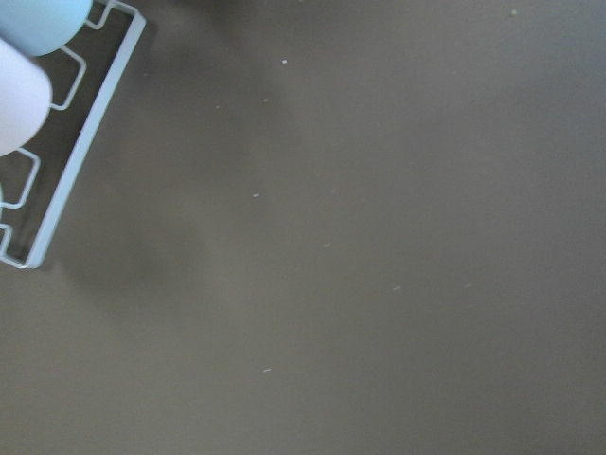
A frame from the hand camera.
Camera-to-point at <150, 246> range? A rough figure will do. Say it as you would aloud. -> Thirty-five centimetres.
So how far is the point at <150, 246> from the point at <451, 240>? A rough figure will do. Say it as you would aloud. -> Twenty-three centimetres.
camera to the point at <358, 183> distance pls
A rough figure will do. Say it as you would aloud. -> Thirty-four centimetres.
